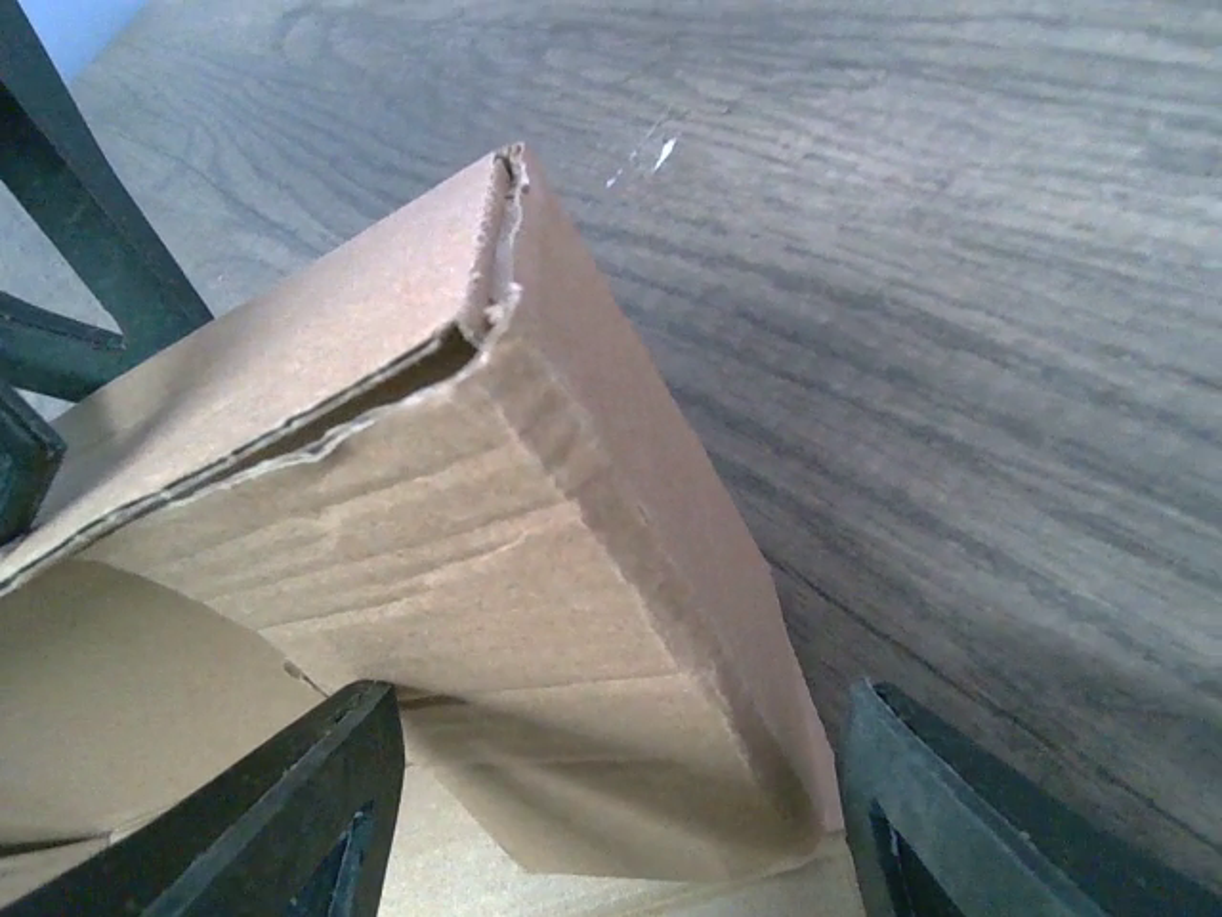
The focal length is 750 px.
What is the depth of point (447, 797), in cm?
15.7
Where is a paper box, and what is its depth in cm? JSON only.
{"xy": [422, 467], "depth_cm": 6.6}
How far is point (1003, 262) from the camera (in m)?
0.16
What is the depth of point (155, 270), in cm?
10.8
